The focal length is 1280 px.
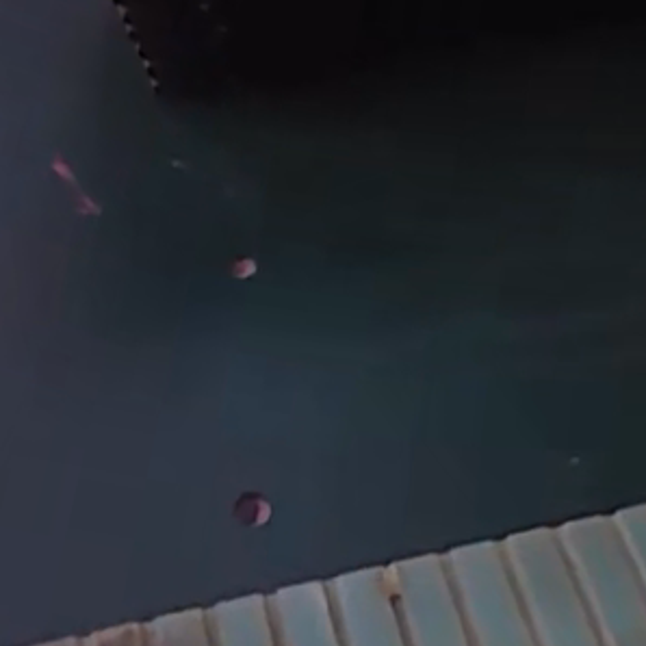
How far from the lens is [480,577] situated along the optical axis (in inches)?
10.32

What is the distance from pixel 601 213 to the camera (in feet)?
1.127

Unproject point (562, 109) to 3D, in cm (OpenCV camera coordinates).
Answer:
(7.0, -6.2, 36.5)

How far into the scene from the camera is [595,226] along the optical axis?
340 millimetres

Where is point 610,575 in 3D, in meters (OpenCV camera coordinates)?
(0.058, 0.051, 0.264)

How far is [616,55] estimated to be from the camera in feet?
1.253

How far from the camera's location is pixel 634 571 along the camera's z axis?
0.265 meters

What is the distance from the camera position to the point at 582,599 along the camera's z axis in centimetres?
26.1

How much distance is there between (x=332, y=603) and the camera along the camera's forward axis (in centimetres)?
25.9

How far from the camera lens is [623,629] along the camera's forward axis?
0.844 feet

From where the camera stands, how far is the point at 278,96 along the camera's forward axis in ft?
1.154

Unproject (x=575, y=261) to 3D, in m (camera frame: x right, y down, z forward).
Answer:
(0.066, -0.016, 0.331)
